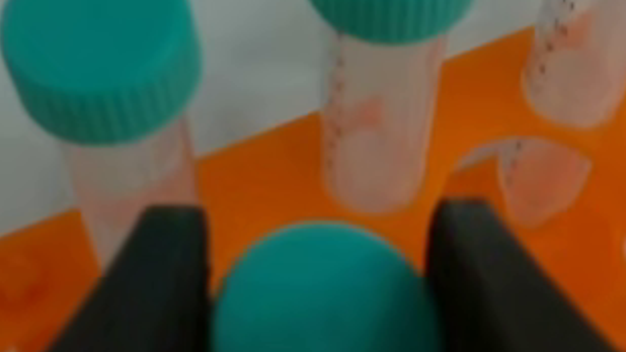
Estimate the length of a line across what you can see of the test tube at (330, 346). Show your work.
Actual span ≈ 2.0 cm
Edges: (209, 346), (440, 346)
Span in pixels = 440 - 209 = 231 px
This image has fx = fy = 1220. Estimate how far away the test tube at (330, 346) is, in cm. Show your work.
Distance from the camera = focal length × actual span / span in pixels = 1220 × 2.0 / 231 = 10.6 cm
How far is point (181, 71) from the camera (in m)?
0.138
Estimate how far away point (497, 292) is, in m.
0.100
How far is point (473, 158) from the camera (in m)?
0.217
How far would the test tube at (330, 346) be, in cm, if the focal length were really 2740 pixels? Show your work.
Distance from the camera = focal length × actual span / span in pixels = 2740 × 2.0 / 231 = 23.7 cm
